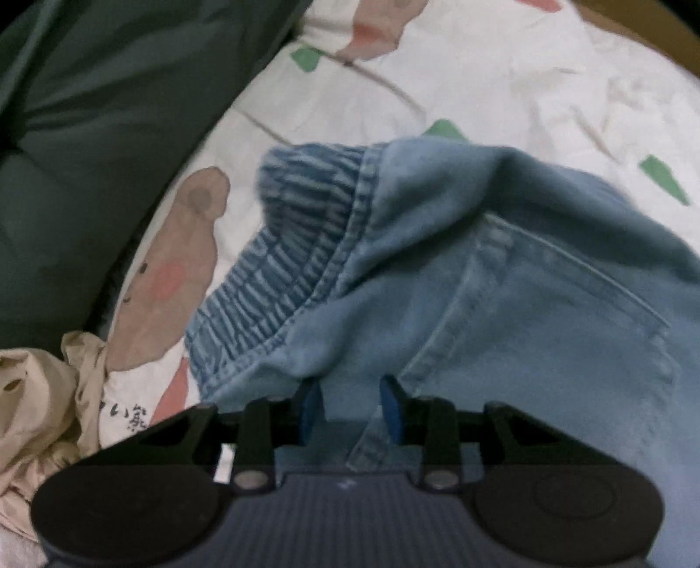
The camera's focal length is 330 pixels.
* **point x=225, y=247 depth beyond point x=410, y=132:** 3cm
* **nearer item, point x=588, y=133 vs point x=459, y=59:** point x=588, y=133
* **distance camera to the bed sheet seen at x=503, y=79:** 19cm
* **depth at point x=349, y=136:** 22cm
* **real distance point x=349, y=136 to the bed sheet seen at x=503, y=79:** 14cm
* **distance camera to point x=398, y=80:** 22cm
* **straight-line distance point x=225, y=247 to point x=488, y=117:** 22cm
